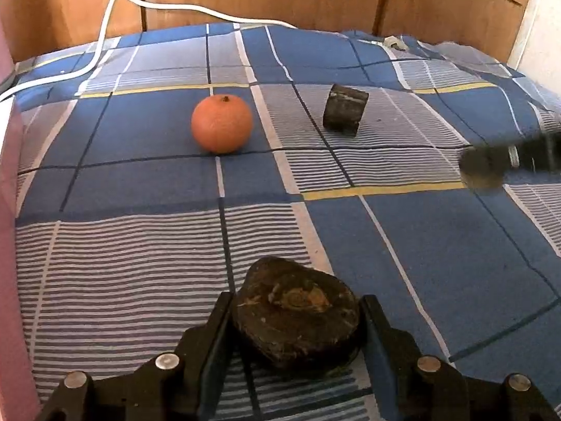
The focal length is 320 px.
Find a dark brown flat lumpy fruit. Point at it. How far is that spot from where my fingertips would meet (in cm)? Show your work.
Where the fingertips would meet: at (296, 299), depth ≈ 13.1 cm
Dark brown flat lumpy fruit: at (298, 319), depth ≈ 9.5 cm
Ahead = object depth − fingertip depth = 9.5 − 13.1 = -3.6 cm
Right of the fingertips ≈ 0.1 cm
Down from the fingertips ≈ -0.3 cm
Straight-line distance = √(ahead² + right² + down²) = √((-3.6)² + 0.1² + (-0.3)²) = 3.6 cm
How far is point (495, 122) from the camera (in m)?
0.298
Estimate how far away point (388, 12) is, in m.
0.452
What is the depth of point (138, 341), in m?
0.103
